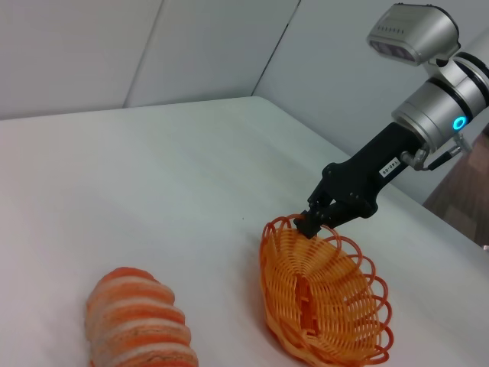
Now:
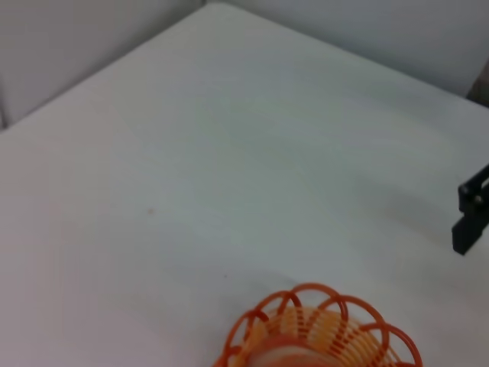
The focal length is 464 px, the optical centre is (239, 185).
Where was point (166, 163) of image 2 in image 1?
[221, 160]
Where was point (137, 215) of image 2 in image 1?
[202, 176]
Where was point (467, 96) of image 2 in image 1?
[422, 204]
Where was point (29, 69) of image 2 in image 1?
[155, 81]
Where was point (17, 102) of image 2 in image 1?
[140, 98]
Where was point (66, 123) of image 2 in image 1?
[164, 120]
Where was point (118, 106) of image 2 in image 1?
[196, 124]
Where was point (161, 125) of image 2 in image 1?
[221, 142]
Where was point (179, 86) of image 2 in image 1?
[234, 129]
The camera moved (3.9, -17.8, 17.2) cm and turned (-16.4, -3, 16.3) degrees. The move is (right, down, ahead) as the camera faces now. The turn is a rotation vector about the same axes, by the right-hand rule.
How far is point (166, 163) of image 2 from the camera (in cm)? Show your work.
In image 1: (221, 160)
Lens distortion: small
Corrected for the turn = (221, 160) rotated by (16.4, 3, -16.3) degrees = (219, 26)
Parallax in y = 26 - 163 = -137 px
Pixels from centre = 26 - 185 = -159 px
Depth = (focal length · move down - pixels from centre · move ahead) / parallax = (464 · (-17.8) - (-159) · 17.2) / (-137) = (-8259.2 - (-2734.8)) / (-137) = -5524.4 / (-137) = 40.3 cm
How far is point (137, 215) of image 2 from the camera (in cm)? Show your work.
In image 1: (202, 176)
Lens distortion: small
Corrected for the turn = (202, 176) rotated by (16.4, 3, -16.3) degrees = (205, 49)
Parallax in y = 49 - 215 = -166 px
Pixels from centre = 49 - 185 = -136 px
Depth = (focal length · move down - pixels from centre · move ahead) / parallax = (464 · (-17.8) - (-136) · 17.2) / (-166) = (-8259.2 - (-2339.2)) / (-166) = -5920 / (-166) = 35.7 cm
